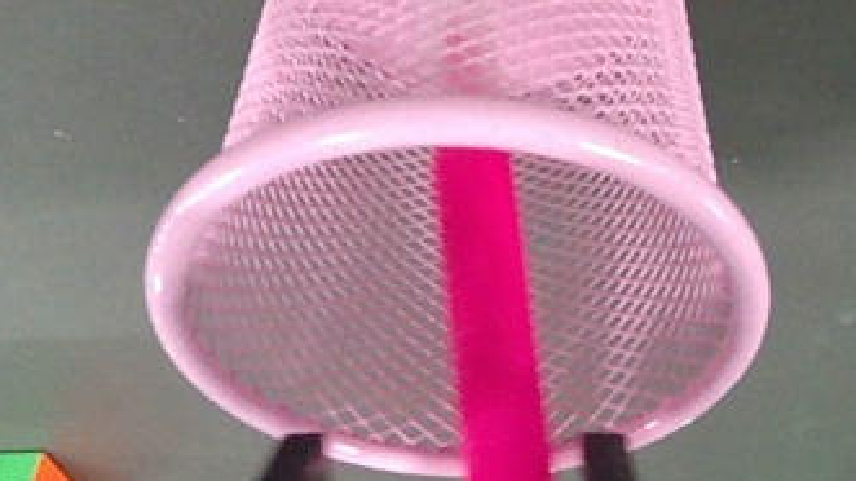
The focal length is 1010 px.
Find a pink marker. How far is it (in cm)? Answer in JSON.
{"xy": [508, 378], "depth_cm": 14.3}
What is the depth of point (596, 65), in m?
0.138
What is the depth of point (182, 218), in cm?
13.1
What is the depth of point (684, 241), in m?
0.170
